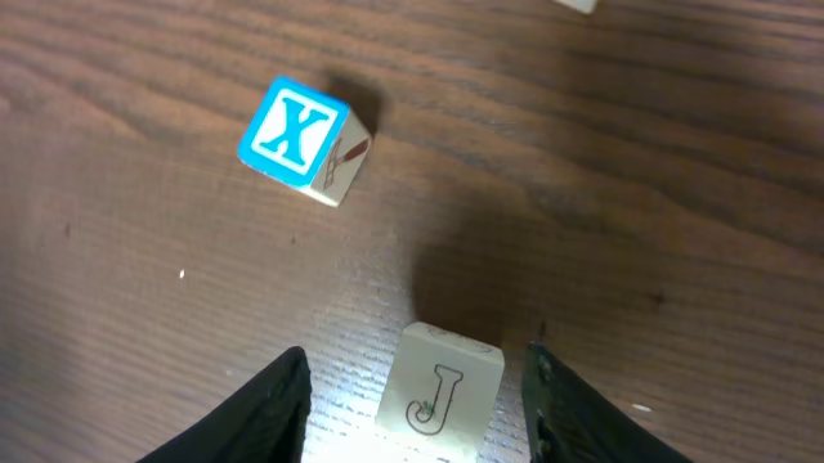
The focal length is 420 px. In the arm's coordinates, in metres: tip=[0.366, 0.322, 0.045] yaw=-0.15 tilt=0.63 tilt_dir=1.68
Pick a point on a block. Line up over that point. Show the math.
Block: pixel (307, 140)
Where the gripper would land: (423, 368)
Gap right in the image ≈ -0.037 m
Gap up in the image ≈ 0.068 m
Image right, in the arm's axes = (cos(yaw), sin(yaw)) = (cos(-0.15), sin(-0.15)) = (0.989, -0.149)
Image up, in the arm's axes = (-sin(yaw), cos(yaw)) = (0.149, 0.989)
Move = gap right * image right + gap up * image up = -0.037 * (0.989, -0.149) + 0.068 * (0.149, 0.989) = (-0.026, 0.073) m
Goal = tip + move = (0.366, 0.322) + (-0.026, 0.073) = (0.340, 0.395) m
Distance to move = sqrt((-0.026)^2 + 0.073^2) = 0.077 m
Already lined up (within 0.02 m)? 0.077 >= 0.02, so no
